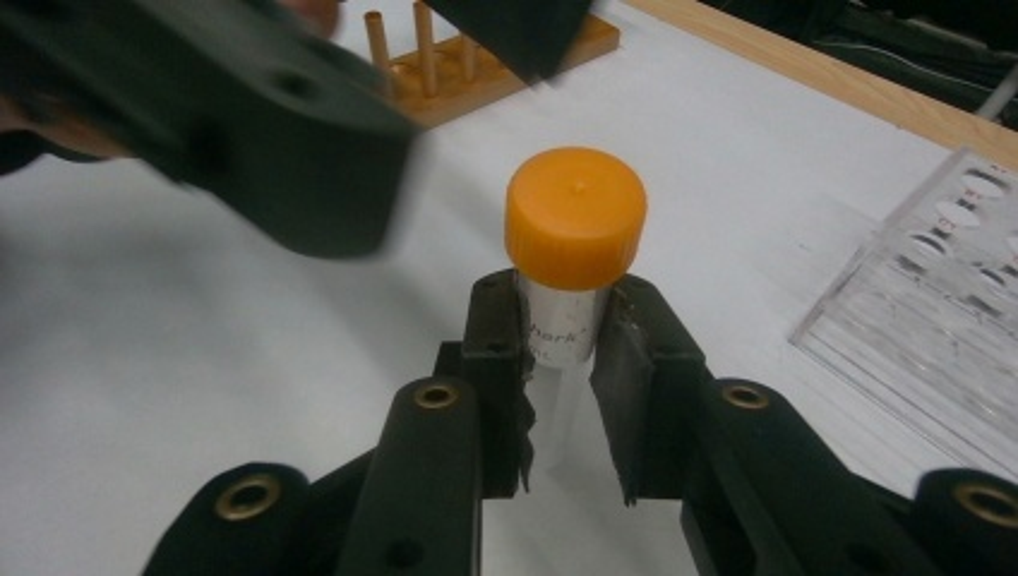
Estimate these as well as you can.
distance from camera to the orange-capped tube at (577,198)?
62 millimetres
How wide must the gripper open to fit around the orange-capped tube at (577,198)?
16 millimetres
